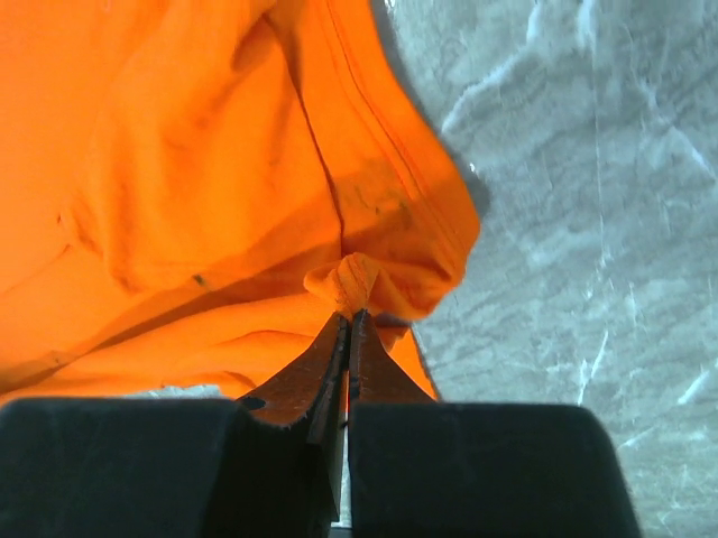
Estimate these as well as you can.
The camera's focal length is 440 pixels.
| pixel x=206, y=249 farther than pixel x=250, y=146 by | 5.0 centimetres |
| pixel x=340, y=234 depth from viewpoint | 21.0 centimetres |
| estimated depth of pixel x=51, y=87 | 21.0 centimetres |
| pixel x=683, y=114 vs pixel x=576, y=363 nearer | pixel x=683, y=114 |
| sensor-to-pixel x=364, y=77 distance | 16.4 centimetres |
